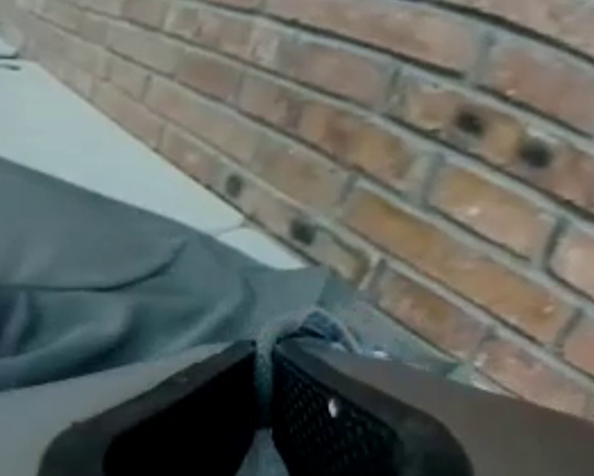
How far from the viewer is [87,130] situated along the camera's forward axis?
0.463 metres

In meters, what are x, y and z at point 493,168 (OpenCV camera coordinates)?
(0.170, -0.055, 0.272)

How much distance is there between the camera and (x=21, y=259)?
0.724ft

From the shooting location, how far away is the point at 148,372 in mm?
86

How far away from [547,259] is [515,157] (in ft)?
0.302

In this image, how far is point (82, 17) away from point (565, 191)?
2.721 feet

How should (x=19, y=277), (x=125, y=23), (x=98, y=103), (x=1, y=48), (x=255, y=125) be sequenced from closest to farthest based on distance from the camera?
(x=19, y=277) → (x=255, y=125) → (x=125, y=23) → (x=98, y=103) → (x=1, y=48)

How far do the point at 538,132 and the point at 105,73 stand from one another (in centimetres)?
65.0

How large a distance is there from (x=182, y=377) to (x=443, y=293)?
0.290m

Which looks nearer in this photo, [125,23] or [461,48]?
[461,48]

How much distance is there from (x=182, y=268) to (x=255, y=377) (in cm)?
20.4

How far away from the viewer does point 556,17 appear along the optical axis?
0.209 metres

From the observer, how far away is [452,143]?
0.284 meters

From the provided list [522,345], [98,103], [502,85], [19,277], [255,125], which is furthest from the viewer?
[98,103]

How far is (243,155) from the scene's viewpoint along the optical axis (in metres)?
0.401

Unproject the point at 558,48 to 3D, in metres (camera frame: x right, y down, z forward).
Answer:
(0.219, -0.144, 0.217)

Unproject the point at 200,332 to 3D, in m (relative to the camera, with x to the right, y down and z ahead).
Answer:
(-0.067, 0.068, 0.237)

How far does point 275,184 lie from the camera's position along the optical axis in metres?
0.388

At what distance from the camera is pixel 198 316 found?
0.252 meters

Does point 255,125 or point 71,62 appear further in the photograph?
point 71,62

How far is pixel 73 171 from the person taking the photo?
0.360 metres

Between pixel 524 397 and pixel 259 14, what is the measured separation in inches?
19.61
